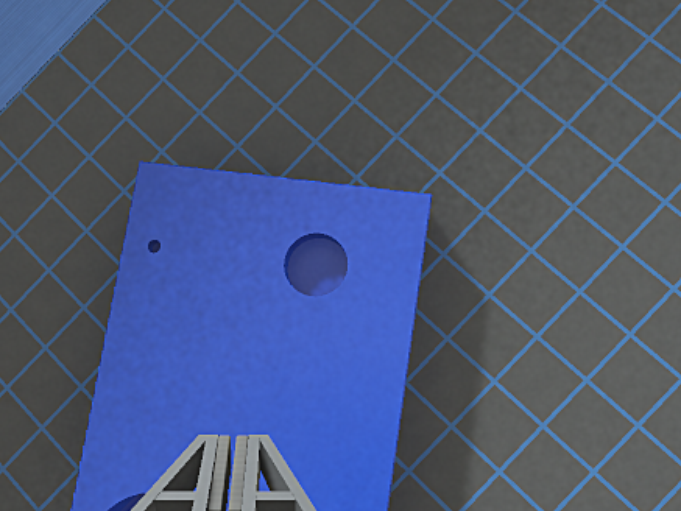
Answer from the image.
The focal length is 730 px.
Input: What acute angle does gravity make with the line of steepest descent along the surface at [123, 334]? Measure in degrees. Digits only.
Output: 90
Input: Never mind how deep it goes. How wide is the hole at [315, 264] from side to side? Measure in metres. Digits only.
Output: 0.02
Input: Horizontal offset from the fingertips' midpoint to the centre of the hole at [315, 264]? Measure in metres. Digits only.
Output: 0.05
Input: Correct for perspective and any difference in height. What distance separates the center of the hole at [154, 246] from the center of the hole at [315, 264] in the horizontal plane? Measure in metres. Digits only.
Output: 0.06
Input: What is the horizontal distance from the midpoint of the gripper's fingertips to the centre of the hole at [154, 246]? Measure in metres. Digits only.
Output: 0.08
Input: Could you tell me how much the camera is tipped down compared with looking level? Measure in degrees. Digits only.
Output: 78
